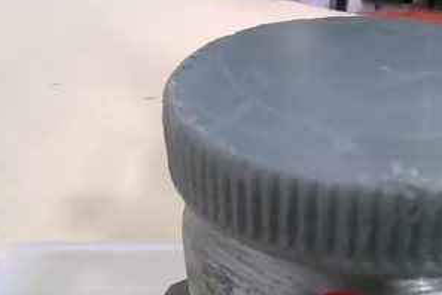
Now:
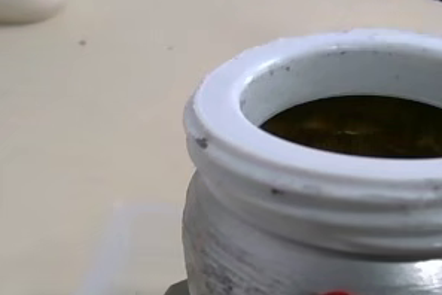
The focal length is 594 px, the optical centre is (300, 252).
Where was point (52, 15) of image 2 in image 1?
out of view
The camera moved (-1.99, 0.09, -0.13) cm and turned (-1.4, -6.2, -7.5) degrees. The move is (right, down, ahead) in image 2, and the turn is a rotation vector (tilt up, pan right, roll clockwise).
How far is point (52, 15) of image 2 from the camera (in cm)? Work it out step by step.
In image 1: out of view, so can't triangulate
Estimated depth ≈ 53.9 cm
